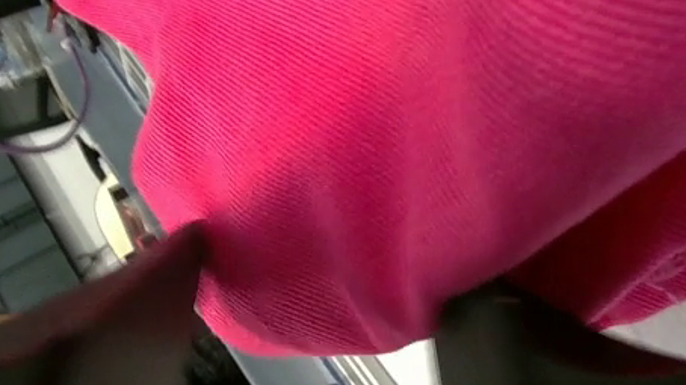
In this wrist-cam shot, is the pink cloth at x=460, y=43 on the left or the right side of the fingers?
right
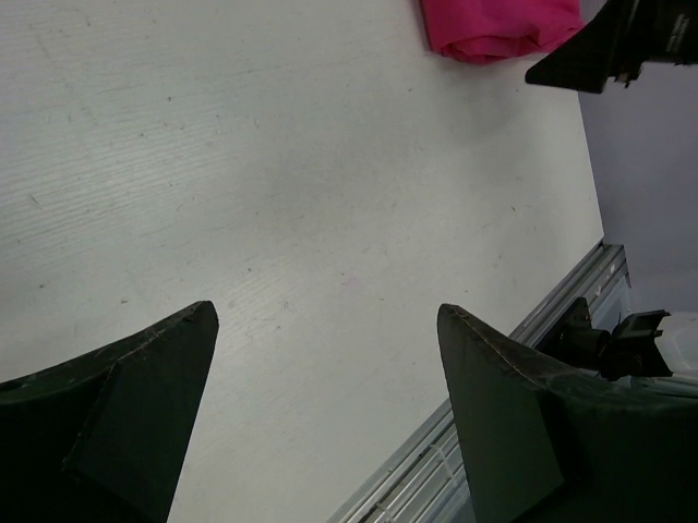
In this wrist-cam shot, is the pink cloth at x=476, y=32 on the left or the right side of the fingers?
right
